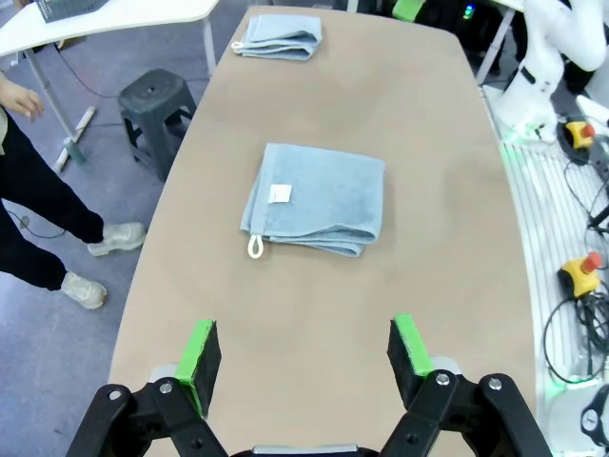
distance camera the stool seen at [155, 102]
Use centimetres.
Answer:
124.3
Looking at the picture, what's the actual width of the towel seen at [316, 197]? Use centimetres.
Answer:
19.6
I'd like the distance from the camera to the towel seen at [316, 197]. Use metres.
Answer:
0.512
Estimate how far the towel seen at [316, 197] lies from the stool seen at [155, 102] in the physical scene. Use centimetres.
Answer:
107.4
